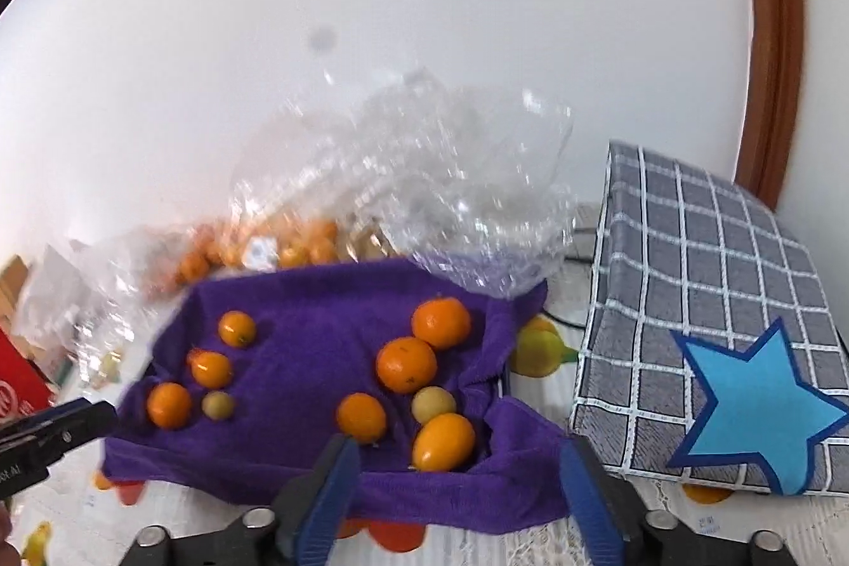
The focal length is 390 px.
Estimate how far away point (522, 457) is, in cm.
19.5
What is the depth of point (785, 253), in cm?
27.8
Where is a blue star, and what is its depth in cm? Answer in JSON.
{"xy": [761, 414], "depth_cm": 20.7}
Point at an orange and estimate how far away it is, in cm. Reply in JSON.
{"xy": [405, 365], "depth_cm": 26.2}
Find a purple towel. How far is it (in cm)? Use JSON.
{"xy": [323, 323], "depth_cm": 34.0}
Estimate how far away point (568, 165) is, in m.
0.455
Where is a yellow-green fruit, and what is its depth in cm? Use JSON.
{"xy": [433, 400], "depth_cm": 24.6}
